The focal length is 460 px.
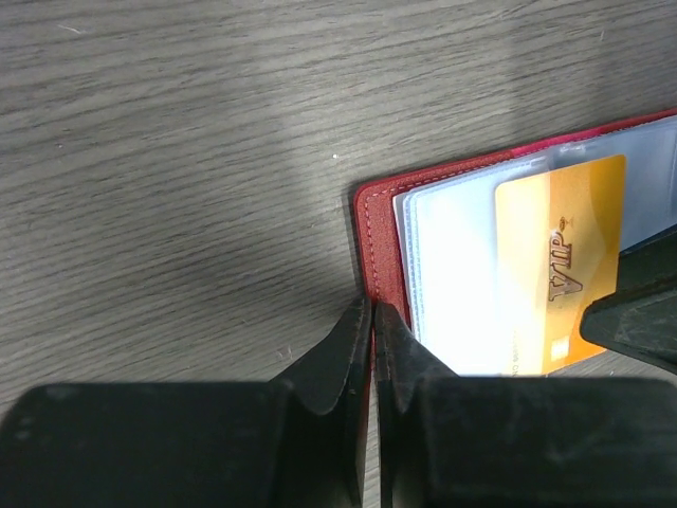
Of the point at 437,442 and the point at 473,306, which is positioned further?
the point at 473,306

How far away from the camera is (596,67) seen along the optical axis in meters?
0.155

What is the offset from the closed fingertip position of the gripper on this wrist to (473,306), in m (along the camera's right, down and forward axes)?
(0.037, 0.000, 0.008)

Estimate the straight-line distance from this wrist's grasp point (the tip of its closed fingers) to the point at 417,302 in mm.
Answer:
16

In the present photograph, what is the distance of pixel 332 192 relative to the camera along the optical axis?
0.135 m

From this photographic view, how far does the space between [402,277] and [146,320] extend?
0.076 meters

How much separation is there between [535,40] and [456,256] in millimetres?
75

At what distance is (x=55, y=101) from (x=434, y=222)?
0.102 metres

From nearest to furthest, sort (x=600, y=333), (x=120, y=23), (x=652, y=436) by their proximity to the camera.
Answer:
(x=652, y=436)
(x=120, y=23)
(x=600, y=333)

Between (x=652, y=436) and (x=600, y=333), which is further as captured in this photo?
(x=600, y=333)

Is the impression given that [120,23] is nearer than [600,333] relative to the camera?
Yes

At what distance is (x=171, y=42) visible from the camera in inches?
4.26

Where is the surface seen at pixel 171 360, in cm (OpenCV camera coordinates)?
(-4.7, 3.0, 13.3)

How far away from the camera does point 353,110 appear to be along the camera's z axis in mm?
129

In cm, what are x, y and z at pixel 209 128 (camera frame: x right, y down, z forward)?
(-3.2, -3.1, 11.7)

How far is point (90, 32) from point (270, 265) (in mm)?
69

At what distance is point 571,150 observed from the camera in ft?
0.512

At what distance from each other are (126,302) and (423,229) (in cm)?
8.6

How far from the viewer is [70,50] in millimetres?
102

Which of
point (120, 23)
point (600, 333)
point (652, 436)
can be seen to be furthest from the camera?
point (600, 333)

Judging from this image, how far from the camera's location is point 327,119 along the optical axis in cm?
12.7

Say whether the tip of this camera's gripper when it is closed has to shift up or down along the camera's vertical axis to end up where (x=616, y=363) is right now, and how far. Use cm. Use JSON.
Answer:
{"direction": "down", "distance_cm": 3.8}

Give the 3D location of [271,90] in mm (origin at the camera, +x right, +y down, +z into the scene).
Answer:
(-17, -42, 119)

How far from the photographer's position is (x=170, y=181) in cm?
11.8

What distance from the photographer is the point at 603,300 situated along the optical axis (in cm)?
15.0

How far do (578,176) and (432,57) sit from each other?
2.65 inches

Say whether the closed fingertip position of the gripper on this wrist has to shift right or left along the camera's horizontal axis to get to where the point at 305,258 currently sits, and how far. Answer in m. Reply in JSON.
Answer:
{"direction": "left", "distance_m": 0.020}
